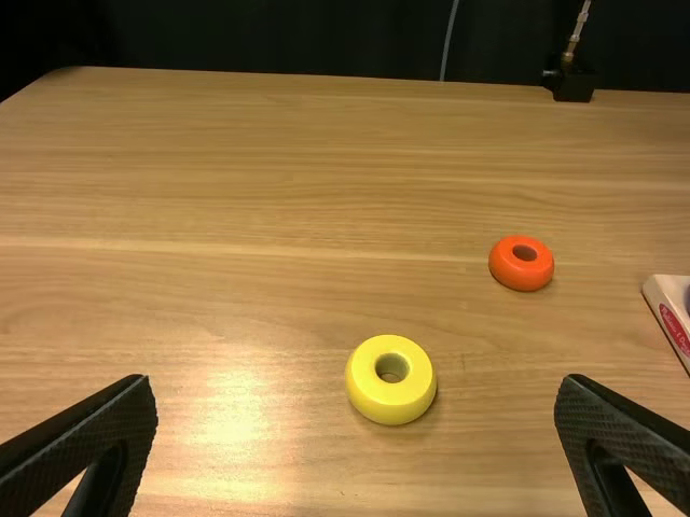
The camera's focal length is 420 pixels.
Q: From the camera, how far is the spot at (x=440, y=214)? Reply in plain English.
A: The spot at (x=440, y=214) lies at roughly 35.1 cm from the camera.
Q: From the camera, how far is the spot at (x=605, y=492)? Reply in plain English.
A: The spot at (x=605, y=492) lies at roughly 6.6 cm from the camera.
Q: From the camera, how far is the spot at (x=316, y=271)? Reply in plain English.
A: The spot at (x=316, y=271) lies at roughly 29.9 cm from the camera.
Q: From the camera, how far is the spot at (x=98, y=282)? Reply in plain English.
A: The spot at (x=98, y=282) lies at roughly 28.5 cm from the camera.
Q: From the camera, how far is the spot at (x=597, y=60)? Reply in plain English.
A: The spot at (x=597, y=60) lies at roughly 56.3 cm from the camera.
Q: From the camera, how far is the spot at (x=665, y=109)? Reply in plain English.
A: The spot at (x=665, y=109) lies at roughly 52.8 cm from the camera.
